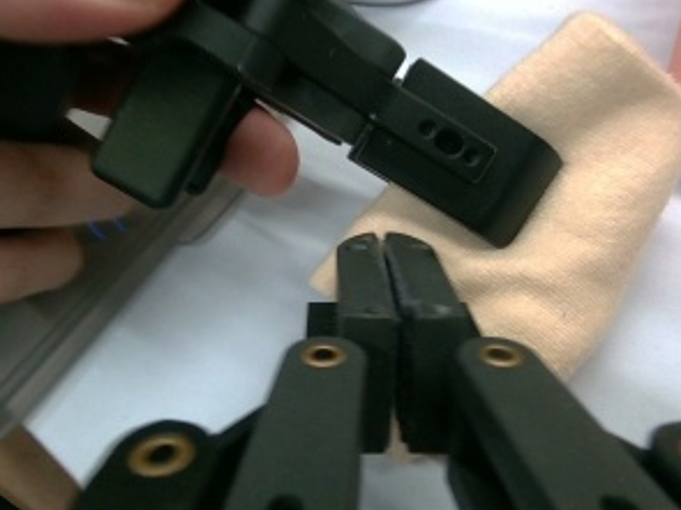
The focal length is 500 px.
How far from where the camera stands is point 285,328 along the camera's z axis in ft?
0.440

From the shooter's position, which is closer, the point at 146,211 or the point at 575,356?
the point at 575,356

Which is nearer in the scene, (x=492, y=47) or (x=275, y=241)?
(x=275, y=241)

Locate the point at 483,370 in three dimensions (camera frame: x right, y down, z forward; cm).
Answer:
(2.1, 1.7, 7.4)

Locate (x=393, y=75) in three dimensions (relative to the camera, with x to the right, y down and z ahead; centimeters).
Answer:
(0.9, -3.0, 8.3)

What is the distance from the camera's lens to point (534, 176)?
0.342 ft

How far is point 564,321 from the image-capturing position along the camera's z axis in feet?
0.348

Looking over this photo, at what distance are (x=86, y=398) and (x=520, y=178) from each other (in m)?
0.122

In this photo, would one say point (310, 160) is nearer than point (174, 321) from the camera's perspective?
No

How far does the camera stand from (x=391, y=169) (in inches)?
3.99

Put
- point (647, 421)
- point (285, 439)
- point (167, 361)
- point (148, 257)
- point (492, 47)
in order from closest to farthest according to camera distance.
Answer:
point (285, 439) → point (647, 421) → point (167, 361) → point (148, 257) → point (492, 47)

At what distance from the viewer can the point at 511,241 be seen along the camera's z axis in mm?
109

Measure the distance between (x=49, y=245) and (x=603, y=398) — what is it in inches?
4.73

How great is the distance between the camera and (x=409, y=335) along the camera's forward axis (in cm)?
8.5

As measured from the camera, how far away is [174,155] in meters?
0.079

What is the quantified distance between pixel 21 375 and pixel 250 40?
122mm

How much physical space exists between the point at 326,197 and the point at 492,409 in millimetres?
104

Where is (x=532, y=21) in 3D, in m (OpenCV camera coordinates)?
(0.075, -0.091, 0.193)

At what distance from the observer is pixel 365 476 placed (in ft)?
0.355

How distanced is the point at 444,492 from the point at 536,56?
0.092m

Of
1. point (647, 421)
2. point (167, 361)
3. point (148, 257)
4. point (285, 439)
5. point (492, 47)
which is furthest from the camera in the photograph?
point (492, 47)

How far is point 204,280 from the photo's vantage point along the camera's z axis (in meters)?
0.150

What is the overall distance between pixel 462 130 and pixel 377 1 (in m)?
0.157
